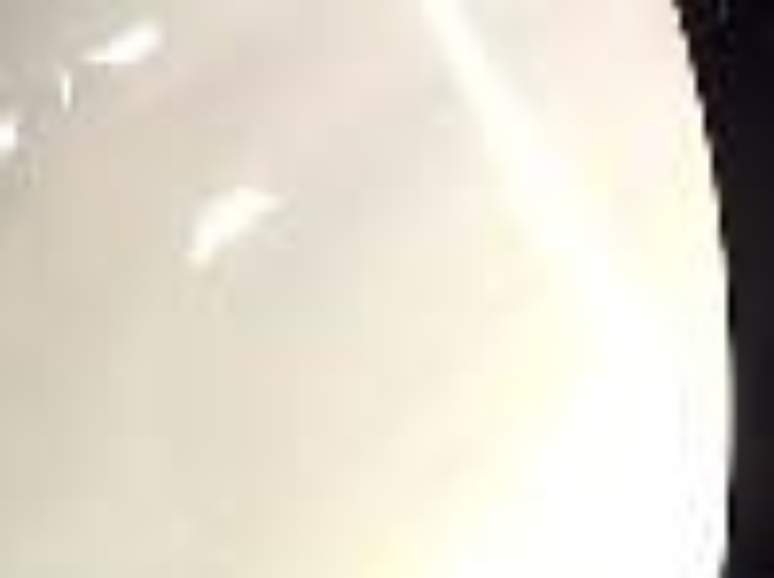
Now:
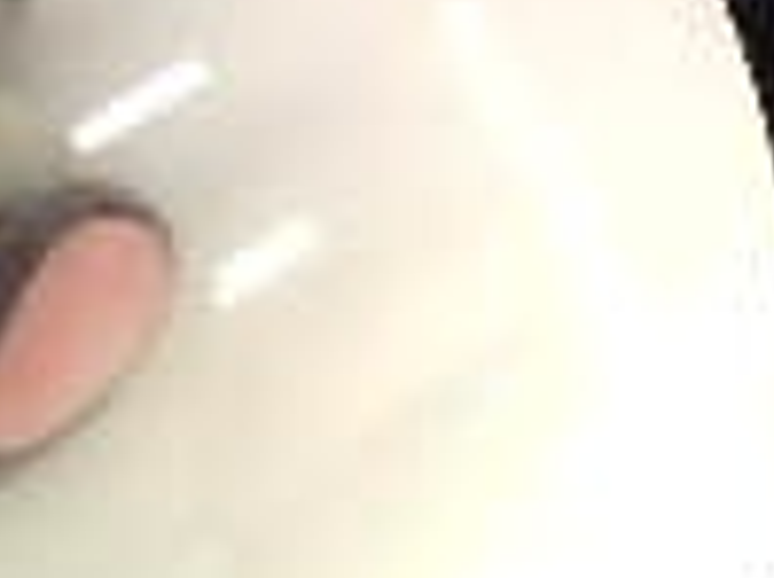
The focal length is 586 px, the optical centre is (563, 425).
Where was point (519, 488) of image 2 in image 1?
[295, 404]
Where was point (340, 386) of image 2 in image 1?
[44, 277]
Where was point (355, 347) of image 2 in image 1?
[63, 226]
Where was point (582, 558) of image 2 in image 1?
[398, 499]
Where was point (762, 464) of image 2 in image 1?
[668, 376]
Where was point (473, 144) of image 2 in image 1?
out of view
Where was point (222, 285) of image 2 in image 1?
out of view
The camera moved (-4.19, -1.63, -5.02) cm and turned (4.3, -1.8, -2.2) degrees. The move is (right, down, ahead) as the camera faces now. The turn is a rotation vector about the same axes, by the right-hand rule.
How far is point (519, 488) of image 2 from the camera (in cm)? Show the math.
In image 1: (295, 404)
Lens distortion: too large to triangulate
Estimated depth ≈ 17.4 cm
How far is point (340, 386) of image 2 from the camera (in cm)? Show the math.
In image 1: (44, 277)
Lens distortion: too large to triangulate
Estimated depth ≈ 14.6 cm
